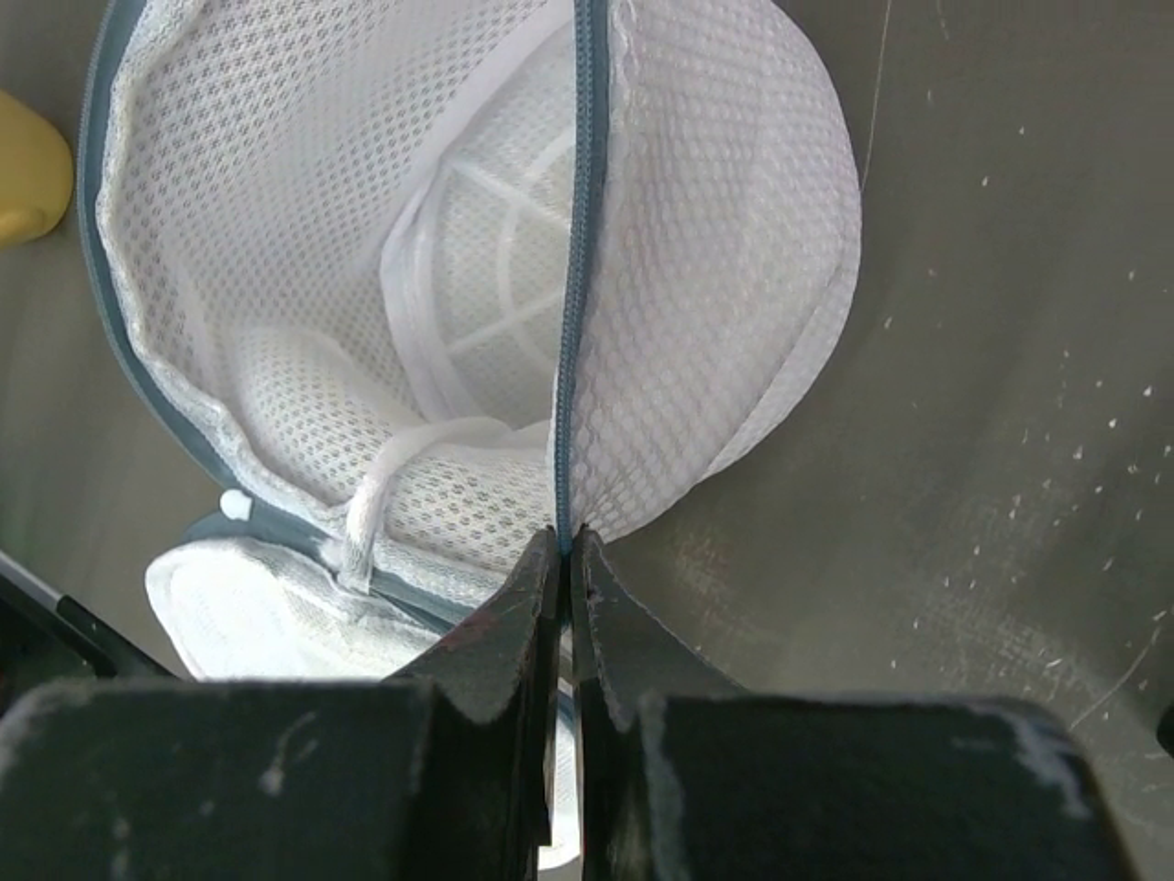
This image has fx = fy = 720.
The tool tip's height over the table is ten centimetres.
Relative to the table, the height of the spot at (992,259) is zero centimetres.
